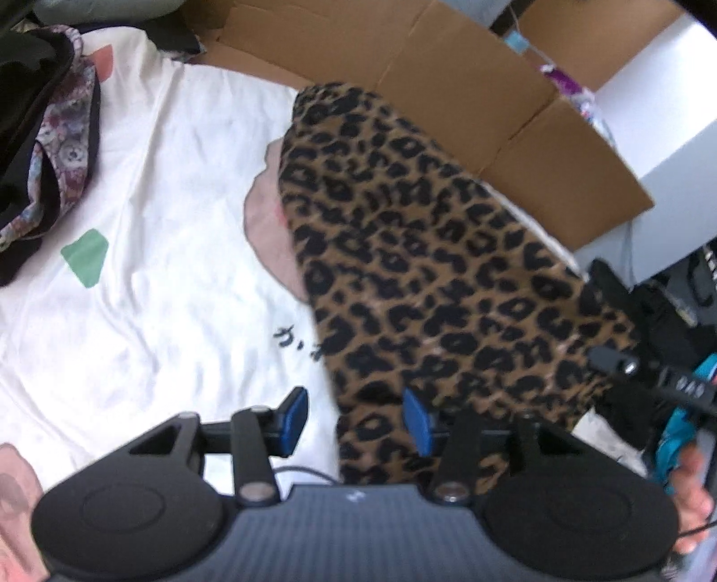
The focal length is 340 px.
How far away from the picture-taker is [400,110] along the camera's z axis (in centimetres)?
41.9

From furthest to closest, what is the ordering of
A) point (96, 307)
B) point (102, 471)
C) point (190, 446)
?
point (96, 307)
point (190, 446)
point (102, 471)

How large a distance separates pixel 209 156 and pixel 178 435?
0.323 m

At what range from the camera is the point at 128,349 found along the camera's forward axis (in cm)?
21.0

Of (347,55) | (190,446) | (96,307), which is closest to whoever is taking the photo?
(190,446)

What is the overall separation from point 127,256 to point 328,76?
0.359 metres

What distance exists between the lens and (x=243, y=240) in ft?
0.940

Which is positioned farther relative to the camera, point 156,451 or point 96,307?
point 96,307

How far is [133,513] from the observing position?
0.043 m

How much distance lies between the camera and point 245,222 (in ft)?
0.964

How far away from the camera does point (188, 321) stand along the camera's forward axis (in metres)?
0.242

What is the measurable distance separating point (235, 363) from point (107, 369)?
0.362ft

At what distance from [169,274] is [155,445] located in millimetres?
215

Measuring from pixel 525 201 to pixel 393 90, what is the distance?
303mm

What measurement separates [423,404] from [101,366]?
0.241 metres

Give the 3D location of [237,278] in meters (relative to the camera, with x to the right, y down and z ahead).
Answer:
(-0.109, -0.035, 0.272)

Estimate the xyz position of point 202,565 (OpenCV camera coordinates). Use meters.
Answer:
(-0.026, 0.040, 0.037)

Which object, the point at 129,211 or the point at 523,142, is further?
the point at 523,142

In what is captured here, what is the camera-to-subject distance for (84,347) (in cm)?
19.1

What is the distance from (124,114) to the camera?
25.8 centimetres

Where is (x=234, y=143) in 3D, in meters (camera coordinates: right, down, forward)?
(-0.146, -0.202, 0.317)

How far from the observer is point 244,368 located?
24.9 cm

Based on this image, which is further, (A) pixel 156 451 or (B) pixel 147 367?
(B) pixel 147 367
